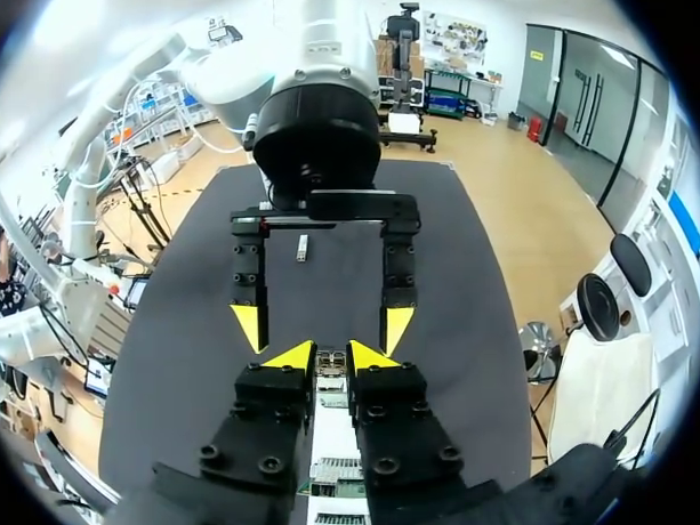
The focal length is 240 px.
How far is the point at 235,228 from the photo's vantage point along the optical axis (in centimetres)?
16.2

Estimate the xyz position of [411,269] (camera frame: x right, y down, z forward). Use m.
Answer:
(0.042, 0.005, 0.162)

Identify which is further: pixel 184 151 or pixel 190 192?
pixel 184 151

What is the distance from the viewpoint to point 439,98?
2711 millimetres

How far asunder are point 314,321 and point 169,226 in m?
2.034

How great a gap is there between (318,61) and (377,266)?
11.98 inches

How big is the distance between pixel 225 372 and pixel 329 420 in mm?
156

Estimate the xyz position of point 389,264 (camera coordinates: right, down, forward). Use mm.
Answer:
(27, 1, 162)

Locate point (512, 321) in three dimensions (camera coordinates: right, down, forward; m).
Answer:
(0.255, 0.093, 0.308)

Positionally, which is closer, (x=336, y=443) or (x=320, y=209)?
(x=320, y=209)

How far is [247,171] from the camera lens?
58.2 centimetres

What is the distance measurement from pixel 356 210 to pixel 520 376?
325 mm

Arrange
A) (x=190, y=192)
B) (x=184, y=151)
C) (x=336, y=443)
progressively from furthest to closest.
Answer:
(x=184, y=151)
(x=190, y=192)
(x=336, y=443)

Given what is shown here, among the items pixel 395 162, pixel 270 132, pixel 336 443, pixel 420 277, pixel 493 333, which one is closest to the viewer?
pixel 270 132

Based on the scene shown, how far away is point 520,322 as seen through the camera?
1.071 m

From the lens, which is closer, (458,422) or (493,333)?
(458,422)

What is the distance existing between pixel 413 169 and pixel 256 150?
522 millimetres

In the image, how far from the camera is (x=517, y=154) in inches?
89.86

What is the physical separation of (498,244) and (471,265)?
130.4 cm

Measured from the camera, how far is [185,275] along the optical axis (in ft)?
1.237

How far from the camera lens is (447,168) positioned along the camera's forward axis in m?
0.566

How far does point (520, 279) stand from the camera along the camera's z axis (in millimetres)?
1237

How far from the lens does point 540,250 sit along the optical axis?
136.1 cm
